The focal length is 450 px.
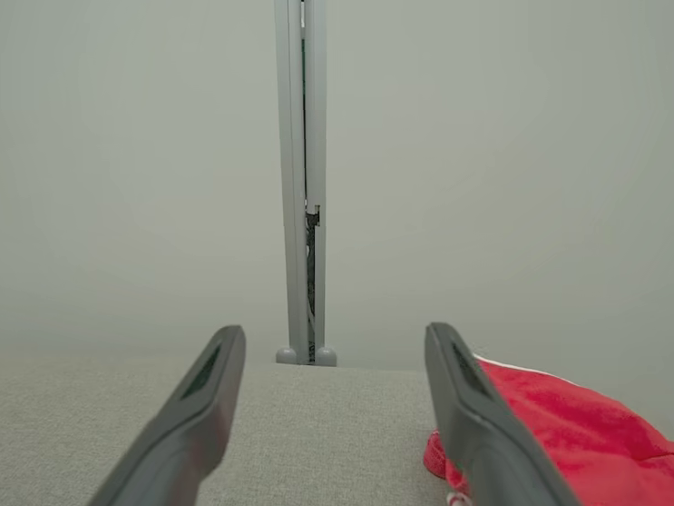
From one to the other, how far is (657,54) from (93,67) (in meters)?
0.823

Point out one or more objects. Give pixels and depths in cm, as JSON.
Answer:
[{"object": "garment", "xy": [600, 471], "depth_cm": 25.5}]

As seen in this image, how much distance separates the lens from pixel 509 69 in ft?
2.191

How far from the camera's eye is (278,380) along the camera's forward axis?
1.558 ft

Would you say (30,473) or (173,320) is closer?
(30,473)

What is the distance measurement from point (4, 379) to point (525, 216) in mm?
736

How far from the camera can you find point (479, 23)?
0.657m

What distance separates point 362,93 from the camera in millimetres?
696

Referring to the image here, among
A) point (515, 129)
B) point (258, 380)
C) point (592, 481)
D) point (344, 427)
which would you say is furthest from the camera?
point (515, 129)

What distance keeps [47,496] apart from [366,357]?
0.574m

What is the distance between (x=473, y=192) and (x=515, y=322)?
0.777 ft

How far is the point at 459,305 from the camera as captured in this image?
76.7cm

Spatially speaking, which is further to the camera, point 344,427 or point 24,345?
point 24,345

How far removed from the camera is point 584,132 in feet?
2.224

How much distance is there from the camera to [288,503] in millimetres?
300

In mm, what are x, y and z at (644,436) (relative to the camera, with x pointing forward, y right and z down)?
(285, 205, 121)

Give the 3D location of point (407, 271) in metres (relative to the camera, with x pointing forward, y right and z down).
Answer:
(0.761, 0.119, 0.032)

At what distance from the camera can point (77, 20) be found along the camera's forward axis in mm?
690
